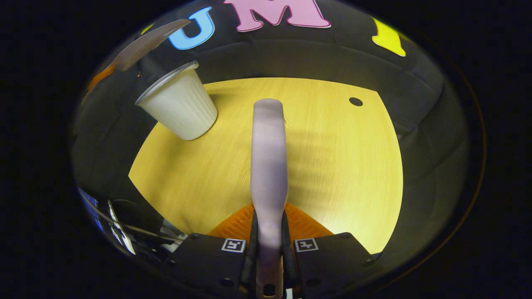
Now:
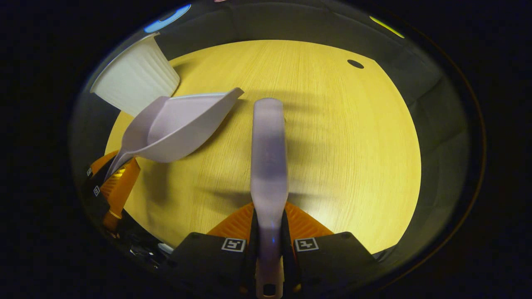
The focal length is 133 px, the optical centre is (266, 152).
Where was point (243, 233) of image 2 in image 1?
on the gripper
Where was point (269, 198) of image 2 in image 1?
moved
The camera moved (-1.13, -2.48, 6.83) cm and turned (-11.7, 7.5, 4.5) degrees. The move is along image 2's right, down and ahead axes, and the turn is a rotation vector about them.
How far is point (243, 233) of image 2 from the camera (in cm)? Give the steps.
Same point in image 1: it moves with the camera, so can't triangulate
Estimated depth: about 8.7 cm
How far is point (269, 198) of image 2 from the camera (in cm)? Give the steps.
Same point in image 1: it moved, so can't triangulate
Estimated depth: about 10.5 cm
